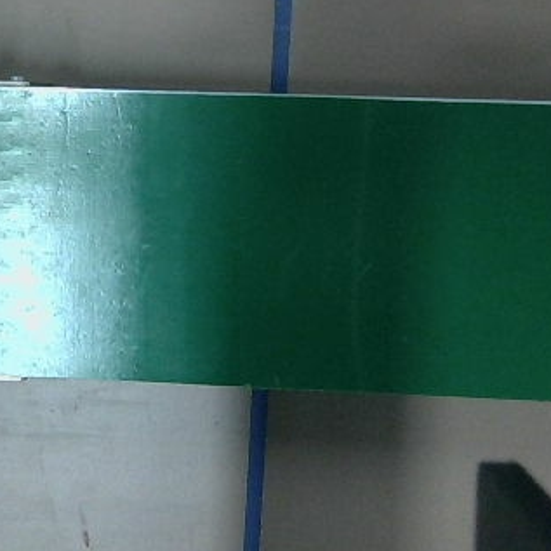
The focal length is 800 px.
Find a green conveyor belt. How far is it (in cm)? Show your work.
Position in the image: (266, 242)
Edges: (259, 386), (268, 96)
Size in pixels = √((268 - 259)² + (386 - 96)²) = 290 px
Actual size ≈ 14.8 cm
Depth = focal length × actual size / size in pixels = 800 × 14.8 / 290 = 40.8 cm
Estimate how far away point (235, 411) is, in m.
0.49
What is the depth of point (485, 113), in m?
0.39
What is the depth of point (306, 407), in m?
0.49
